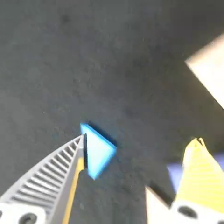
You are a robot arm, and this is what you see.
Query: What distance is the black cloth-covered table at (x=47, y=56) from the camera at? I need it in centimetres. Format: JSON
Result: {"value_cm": 19.9}
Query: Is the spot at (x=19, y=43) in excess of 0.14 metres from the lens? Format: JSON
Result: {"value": true}
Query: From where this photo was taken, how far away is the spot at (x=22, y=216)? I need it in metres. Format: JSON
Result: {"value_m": 0.071}
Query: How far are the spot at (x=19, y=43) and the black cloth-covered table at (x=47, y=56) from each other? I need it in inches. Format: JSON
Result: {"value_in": 1.4}
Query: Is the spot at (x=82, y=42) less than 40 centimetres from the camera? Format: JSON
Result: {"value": true}
